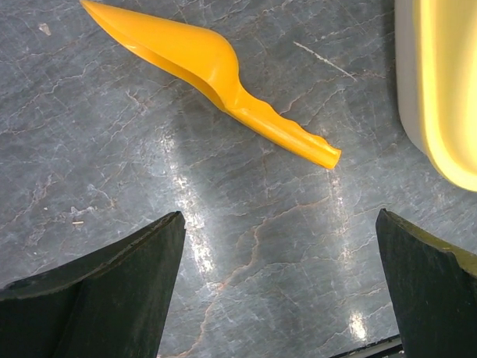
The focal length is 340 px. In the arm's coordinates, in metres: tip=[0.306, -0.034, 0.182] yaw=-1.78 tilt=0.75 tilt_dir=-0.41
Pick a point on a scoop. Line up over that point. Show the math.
Scoop: pixel (181, 47)
Spot straight below the gripper: (248, 169)
Error right in the image ≈ -0.051 m
Error up in the image ≈ 0.095 m
Image right, in the arm's axes = (cos(yaw), sin(yaw)) = (cos(-1.78), sin(-1.78)) = (-0.208, -0.978)
Image up, in the arm's axes = (-sin(yaw), cos(yaw)) = (0.978, -0.208)
Move = error right × image right + error up × image up = -0.051 × (-0.208, -0.978) + 0.095 × (0.978, -0.208) = (0.104, 0.030) m
Target = tip + move = (0.306, -0.034) + (0.104, 0.030) = (0.410, -0.004) m
Distance to move = √(0.104² + 0.030²) = 0.108 m
Lined up already (within 0.02 m)? 0.108 ≥ 0.02, so no
